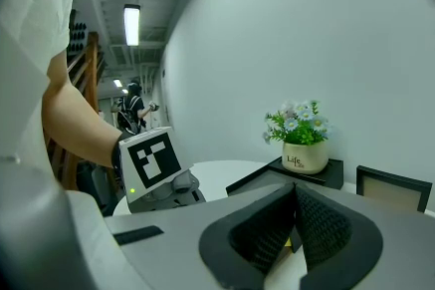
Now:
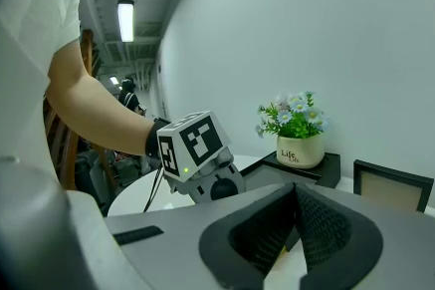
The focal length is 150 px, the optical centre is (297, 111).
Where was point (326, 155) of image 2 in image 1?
[330, 161]
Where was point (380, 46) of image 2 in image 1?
[382, 57]
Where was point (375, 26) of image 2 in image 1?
[377, 38]
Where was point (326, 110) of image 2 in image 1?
[330, 117]
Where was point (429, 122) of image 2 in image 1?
[428, 129]
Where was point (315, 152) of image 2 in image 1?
[319, 158]
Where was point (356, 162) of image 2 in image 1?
[359, 168]
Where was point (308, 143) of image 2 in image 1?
[312, 149]
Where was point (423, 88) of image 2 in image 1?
[422, 97]
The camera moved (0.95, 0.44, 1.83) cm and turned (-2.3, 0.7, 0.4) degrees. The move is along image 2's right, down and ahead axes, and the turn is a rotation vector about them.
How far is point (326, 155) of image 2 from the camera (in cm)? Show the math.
Match in image 1: (330, 161)
Lens distortion: small
Without the rotation = (330, 161) rotated by (2.3, -0.7, -0.4) degrees = (328, 154)
Parallax in x = 328 - 326 = 2 px, too small to triangulate
Estimated depth ≈ 40.0 cm
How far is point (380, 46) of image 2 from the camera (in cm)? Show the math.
Match in image 1: (382, 57)
Lens distortion: too large to triangulate
Estimated depth ≈ 31.2 cm
